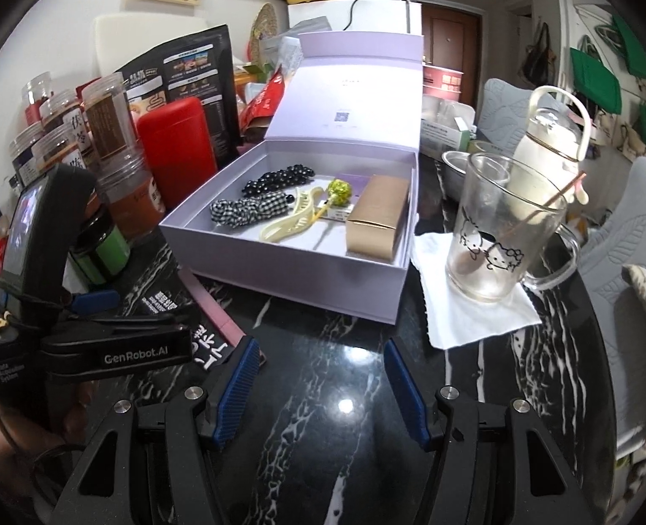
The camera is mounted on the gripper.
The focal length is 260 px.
proximity winner the point at (375,487) vs the white napkin near (467,313) ... The point at (375,487).
farther item, the point at (196,415) vs the lilac box near (310,279) ... The lilac box near (310,279).
depth reading for the point at (453,87) ... 366 millimeters.
the point at (430,83) or the point at (472,271) farther away ... The point at (430,83).
est. distance the lilac box near (310,279) to the white napkin near (467,313) ... 132 millimeters.
estimated 3D distance, the point at (375,487) to the point at (430,83) ... 571 millimeters.
